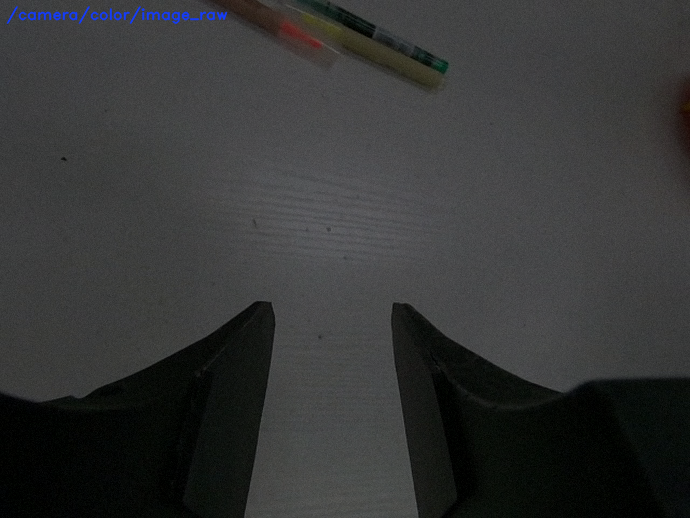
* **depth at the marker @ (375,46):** 0.272 m.
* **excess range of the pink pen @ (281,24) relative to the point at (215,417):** 0.163 m.
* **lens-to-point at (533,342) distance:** 0.297 m.
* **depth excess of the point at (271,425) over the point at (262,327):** 0.092 m.
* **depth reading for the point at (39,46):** 0.206 m.
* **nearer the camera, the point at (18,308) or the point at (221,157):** The point at (18,308).
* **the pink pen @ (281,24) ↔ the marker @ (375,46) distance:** 0.062 m.
